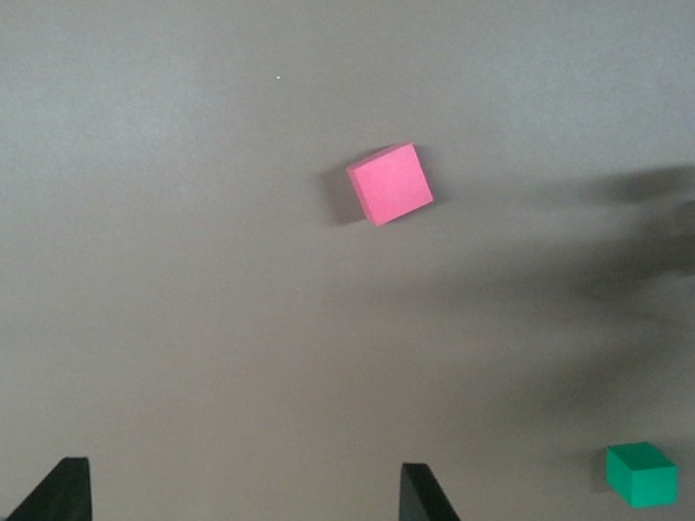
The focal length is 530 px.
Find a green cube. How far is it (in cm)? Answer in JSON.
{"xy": [641, 475], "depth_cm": 58.4}
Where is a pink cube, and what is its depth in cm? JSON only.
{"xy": [389, 184], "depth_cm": 49.8}
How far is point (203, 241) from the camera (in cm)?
57.5
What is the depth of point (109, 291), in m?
0.592
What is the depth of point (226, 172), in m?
0.555
